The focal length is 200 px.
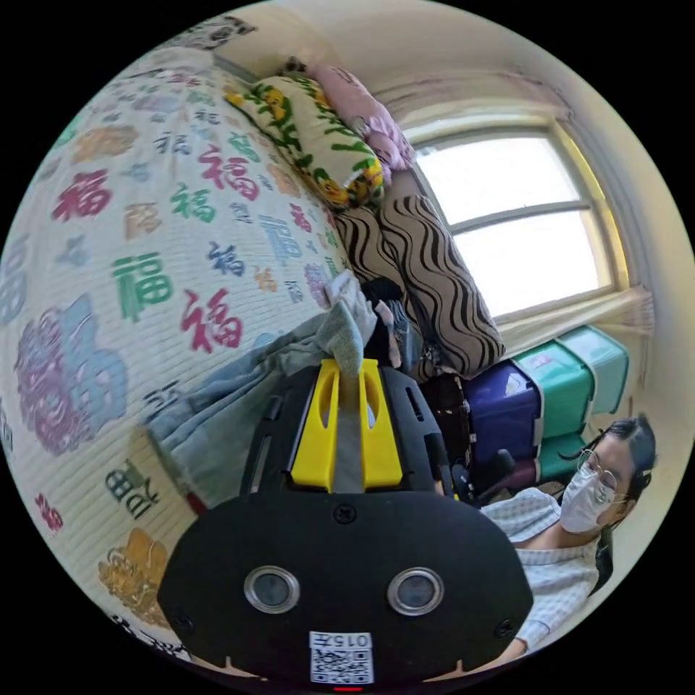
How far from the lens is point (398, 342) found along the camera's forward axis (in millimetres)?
792

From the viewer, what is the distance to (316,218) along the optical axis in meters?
0.801

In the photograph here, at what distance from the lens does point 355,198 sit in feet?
3.331

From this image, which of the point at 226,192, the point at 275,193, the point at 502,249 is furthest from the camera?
the point at 502,249

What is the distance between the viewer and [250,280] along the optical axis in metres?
0.398

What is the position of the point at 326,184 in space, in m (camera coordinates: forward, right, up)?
(0.781, -0.115, 0.824)

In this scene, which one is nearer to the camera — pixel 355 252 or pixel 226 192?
pixel 226 192

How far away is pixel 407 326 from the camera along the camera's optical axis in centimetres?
76.4

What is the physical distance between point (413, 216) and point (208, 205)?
40.75 inches

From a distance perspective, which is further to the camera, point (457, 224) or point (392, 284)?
point (457, 224)

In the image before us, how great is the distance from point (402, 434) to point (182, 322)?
34.5 centimetres

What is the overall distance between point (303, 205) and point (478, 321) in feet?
3.442

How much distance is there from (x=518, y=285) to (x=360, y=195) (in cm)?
134.1

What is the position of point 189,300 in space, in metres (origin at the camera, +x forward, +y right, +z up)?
(0.268, -0.267, 0.089)

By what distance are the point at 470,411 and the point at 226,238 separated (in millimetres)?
1103

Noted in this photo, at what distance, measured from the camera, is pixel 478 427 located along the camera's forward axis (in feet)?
2.693

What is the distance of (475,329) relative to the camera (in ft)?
3.244

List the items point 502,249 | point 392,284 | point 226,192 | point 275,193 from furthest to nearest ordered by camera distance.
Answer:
point 502,249 > point 392,284 > point 275,193 > point 226,192

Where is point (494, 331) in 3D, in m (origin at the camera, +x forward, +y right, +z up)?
(0.988, 0.826, 0.129)

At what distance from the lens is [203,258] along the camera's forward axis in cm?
29.7

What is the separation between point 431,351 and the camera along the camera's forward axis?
1.144 meters

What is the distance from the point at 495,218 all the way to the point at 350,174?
1.194 m

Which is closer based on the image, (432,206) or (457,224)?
(432,206)
